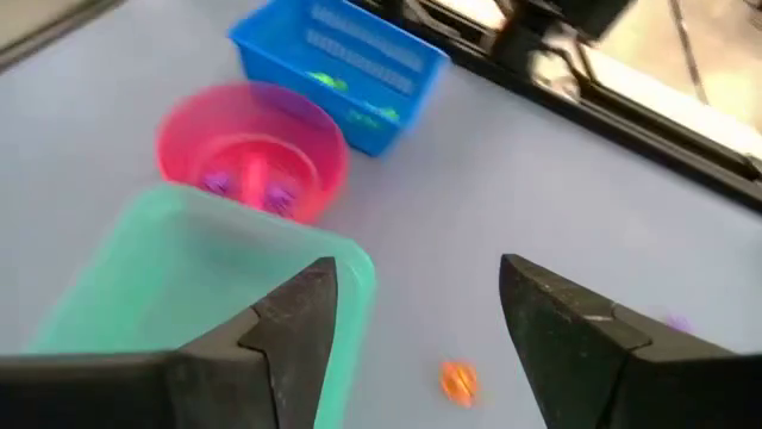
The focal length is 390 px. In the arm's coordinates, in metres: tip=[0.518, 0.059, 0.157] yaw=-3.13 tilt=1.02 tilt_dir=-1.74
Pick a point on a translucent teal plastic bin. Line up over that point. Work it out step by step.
Translucent teal plastic bin: pixel (179, 274)
Where the gripper would land: (324, 394)
Gap right in the image ≈ -0.098 m
Gap up in the image ≈ 0.062 m
Image right, in the arm's axes = (cos(yaw), sin(yaw)) = (cos(-3.13), sin(-3.13)) = (-1.000, -0.012)
Image up, in the arm's axes = (-sin(yaw), cos(yaw)) = (0.012, -1.000)
Move = gap right × image right + gap up × image up = -0.098 × (-1.000, -0.012) + 0.062 × (0.012, -1.000) = (0.099, -0.061) m
Target = tip + move = (0.518, 0.059) + (0.099, -0.061) = (0.617, -0.002) m
Distance to move = √(0.099² + (-0.061)²) = 0.116 m
Lined up before moving (within 0.02 m)? 0.116 ≥ 0.02, so no
